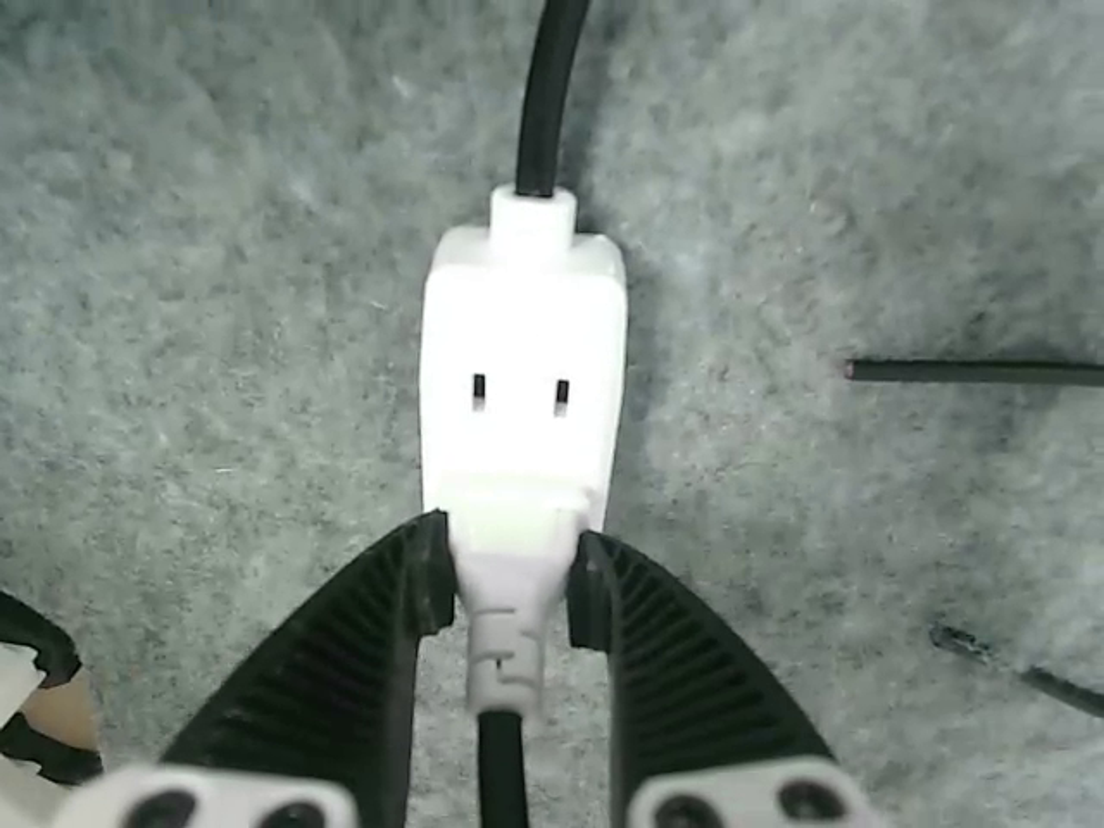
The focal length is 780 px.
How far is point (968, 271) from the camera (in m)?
0.121
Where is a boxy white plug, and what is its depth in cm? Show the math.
Pixel: (526, 302)
Edges: (505, 707), (531, 199)
Span in pixels = √((531 - 505)² + (707 - 199)²) = 509 px
Real span ≈ 7.6 cm
Distance = focal length · real span / span in pixels = 780 · 7.6 / 509 = 11.6 cm
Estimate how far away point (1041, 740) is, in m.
0.168
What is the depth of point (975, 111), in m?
0.111
